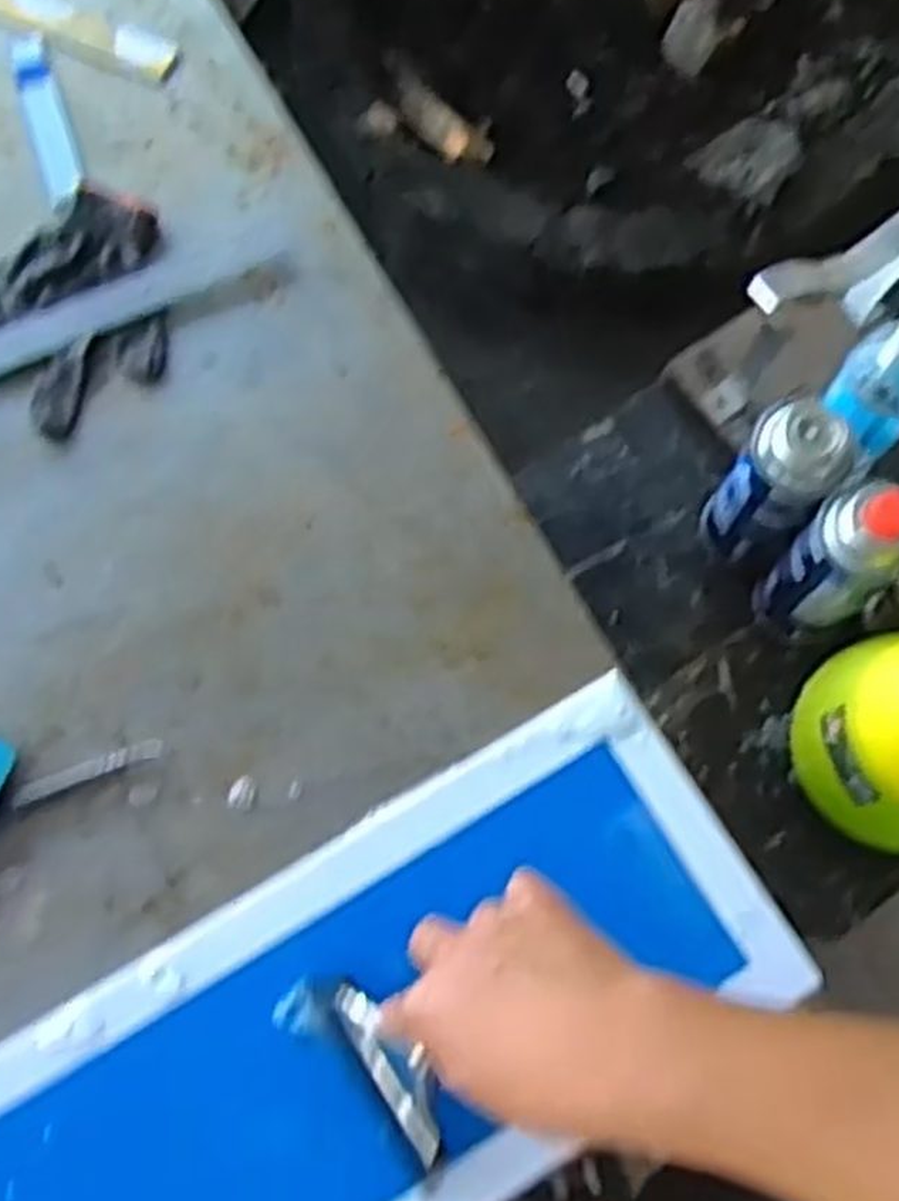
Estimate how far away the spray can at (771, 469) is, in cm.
80.2
